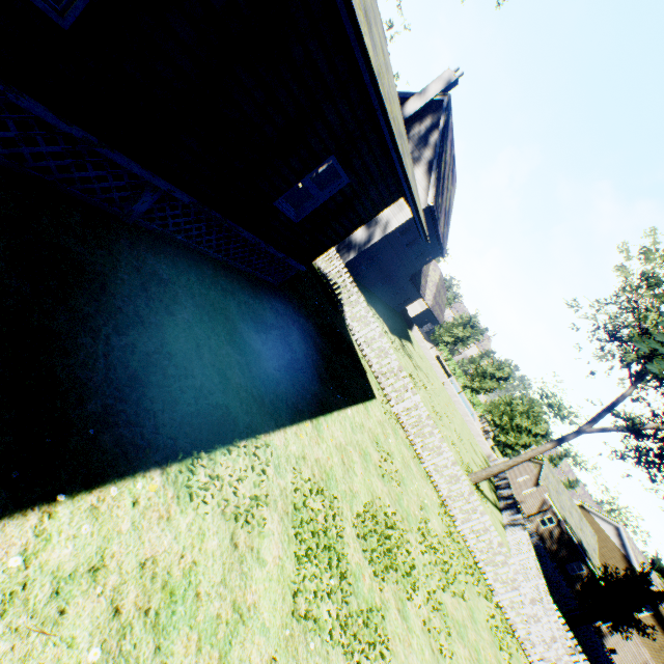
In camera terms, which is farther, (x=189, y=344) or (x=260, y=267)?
(x=260, y=267)

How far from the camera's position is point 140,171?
16.6ft

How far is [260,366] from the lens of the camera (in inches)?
278

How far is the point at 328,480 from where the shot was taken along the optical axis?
6902 millimetres

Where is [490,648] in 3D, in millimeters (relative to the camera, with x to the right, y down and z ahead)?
(4445, 8905, 9328)

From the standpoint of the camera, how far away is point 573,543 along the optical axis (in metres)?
33.8

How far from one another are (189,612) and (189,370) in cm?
300

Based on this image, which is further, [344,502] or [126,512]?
[344,502]

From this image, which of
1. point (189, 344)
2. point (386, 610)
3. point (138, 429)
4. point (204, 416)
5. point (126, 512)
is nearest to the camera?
point (126, 512)

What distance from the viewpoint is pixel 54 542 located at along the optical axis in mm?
2789

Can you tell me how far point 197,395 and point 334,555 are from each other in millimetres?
3626

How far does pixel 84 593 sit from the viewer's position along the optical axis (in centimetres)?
278

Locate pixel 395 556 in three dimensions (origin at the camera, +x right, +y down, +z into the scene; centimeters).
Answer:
(145, 510, 754)

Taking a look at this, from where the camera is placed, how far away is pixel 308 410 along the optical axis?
7824 millimetres

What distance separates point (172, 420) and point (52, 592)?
2.02m

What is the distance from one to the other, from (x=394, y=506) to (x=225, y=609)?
20.6ft

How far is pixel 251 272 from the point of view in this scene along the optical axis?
921 centimetres

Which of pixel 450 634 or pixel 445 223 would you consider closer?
pixel 450 634

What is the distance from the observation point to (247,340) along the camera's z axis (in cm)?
717

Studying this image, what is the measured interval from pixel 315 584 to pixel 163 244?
6470 mm

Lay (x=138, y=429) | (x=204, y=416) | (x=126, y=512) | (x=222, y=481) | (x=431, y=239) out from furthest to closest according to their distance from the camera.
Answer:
1. (x=431, y=239)
2. (x=204, y=416)
3. (x=222, y=481)
4. (x=138, y=429)
5. (x=126, y=512)

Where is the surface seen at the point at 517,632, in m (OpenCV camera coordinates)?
(6.51, 10.55, 11.66)

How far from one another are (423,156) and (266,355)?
19.6 meters
